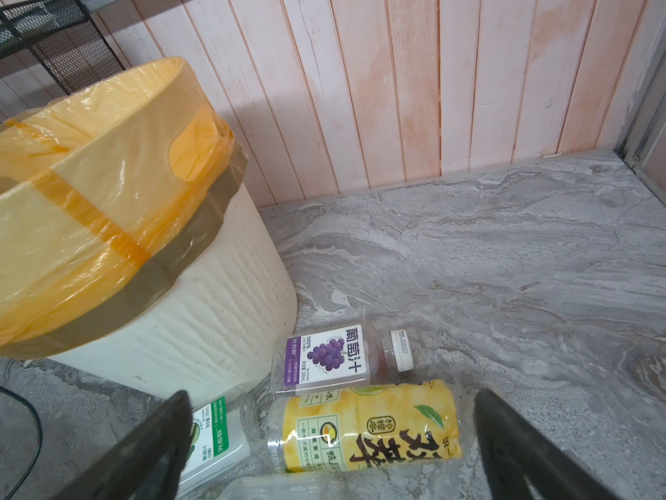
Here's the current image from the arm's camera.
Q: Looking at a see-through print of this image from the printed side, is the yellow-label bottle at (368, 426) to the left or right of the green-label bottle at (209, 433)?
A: right
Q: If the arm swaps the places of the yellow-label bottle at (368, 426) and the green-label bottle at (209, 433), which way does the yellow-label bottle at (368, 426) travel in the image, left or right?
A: left
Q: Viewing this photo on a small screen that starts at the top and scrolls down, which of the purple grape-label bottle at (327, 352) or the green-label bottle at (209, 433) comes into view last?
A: the green-label bottle
